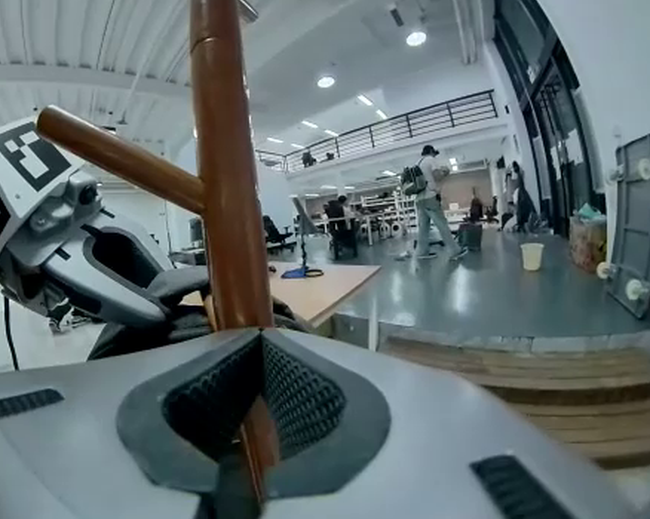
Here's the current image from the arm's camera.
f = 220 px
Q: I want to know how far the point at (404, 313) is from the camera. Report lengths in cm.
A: 190.2 centimeters
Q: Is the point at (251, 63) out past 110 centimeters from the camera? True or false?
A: true
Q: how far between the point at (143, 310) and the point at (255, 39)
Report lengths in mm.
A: 2480 millimeters
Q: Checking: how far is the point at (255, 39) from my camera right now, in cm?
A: 141.5 centimeters
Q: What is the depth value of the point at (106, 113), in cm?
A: 158.8 centimeters
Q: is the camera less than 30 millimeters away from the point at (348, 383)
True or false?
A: false
